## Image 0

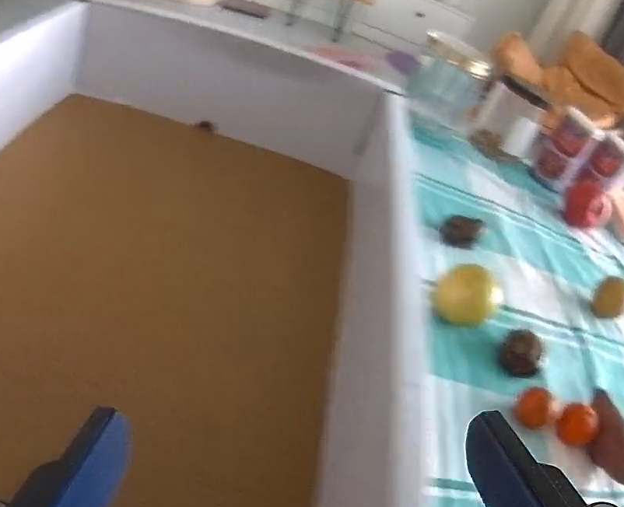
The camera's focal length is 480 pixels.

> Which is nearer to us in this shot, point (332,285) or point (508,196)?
I'd say point (332,285).
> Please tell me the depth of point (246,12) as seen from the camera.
Roughly 241.1 centimetres.
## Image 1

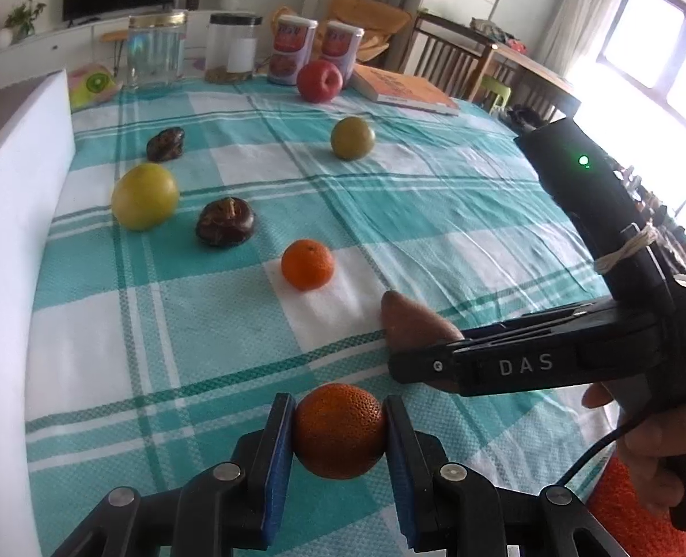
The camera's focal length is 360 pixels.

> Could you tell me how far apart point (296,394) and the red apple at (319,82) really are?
Somewhere around 44.9 centimetres.
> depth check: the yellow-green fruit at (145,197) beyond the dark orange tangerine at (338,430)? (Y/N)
Y
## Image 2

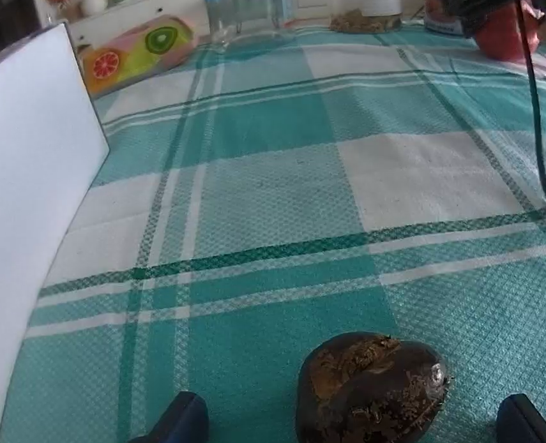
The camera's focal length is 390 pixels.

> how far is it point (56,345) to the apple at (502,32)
Close to 39.2 centimetres.
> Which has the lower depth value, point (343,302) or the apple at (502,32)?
Going with point (343,302).
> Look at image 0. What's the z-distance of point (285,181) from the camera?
41.6 centimetres, roughly.
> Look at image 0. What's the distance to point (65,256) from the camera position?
Looks like 27.9 centimetres.
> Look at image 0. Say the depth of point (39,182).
The camera is 31.5 centimetres from point (39,182).
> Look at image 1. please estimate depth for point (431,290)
About 27.5 centimetres.
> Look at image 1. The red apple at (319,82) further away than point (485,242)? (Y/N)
Y
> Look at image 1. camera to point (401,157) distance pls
43.0 centimetres.
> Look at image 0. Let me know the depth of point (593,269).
I'd say 54.0 centimetres.
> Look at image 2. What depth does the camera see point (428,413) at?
The camera is 8.2 centimetres from point (428,413).
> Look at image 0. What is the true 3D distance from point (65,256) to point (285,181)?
That's roughly 20.2 centimetres.
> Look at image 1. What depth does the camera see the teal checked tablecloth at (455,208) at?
I'd estimate 38.1 centimetres.
